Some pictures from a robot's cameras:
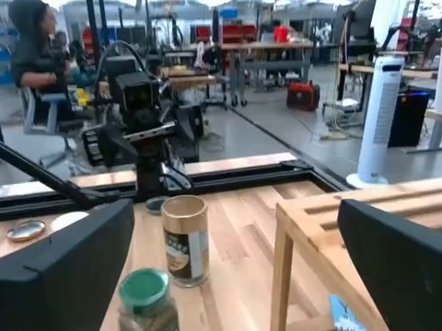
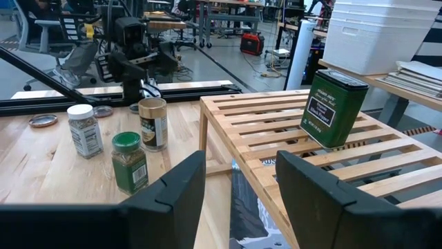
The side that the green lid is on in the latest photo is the left.
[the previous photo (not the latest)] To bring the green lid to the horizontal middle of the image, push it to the right.
